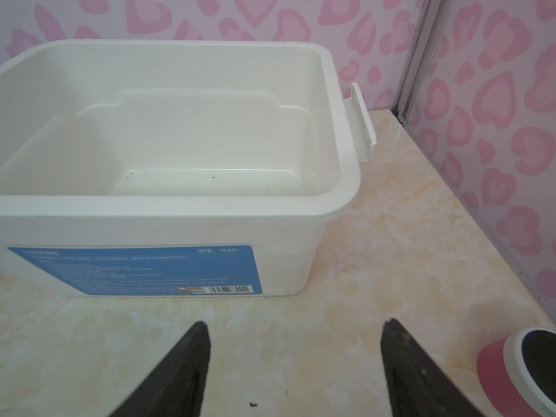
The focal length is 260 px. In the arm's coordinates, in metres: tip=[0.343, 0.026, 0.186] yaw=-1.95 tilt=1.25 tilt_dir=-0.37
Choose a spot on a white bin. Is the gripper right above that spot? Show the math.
White bin: pixel (133, 167)
Going straight down, the gripper lands at: (292, 407)
Error right in the picture ≈ -0.242 m
Error up in the picture ≈ 0.270 m
Picture right, in the arm's axes = (cos(yaw), sin(yaw)) = (cos(-1.95), sin(-1.95)) = (-0.370, -0.929)
Picture up, in the arm's axes = (-sin(yaw), cos(yaw)) = (0.929, -0.370)
Move = error right × picture right + error up × picture up = -0.242 × (-0.370, -0.929) + 0.270 × (0.929, -0.370) = (0.340, 0.125) m
New position = tip + move = (0.343, 0.026) + (0.340, 0.125) = (0.683, 0.151) m
Distance to move = √(0.340² + 0.125²) = 0.362 m
Lined up (within 0.02 m)? 0.362 ≥ 0.02, so no
